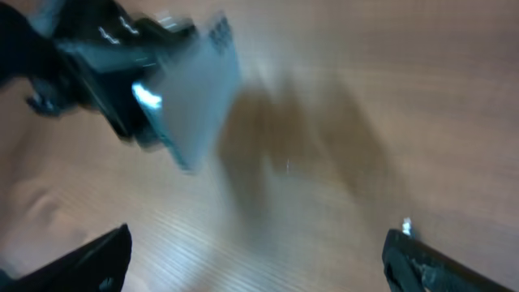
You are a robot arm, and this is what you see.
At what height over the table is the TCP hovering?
I'd estimate 25.1 centimetres.
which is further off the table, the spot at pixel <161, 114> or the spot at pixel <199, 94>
The spot at pixel <161, 114> is higher.
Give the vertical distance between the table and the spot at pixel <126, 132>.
Its height is 17.4 centimetres.
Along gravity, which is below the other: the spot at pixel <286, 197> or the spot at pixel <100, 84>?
The spot at pixel <286, 197> is lower.
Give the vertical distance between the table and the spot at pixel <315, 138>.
It's 0.0 centimetres up.
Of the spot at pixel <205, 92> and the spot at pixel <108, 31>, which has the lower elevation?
It's the spot at pixel <205, 92>.
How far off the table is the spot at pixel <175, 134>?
It's 20.2 centimetres up.
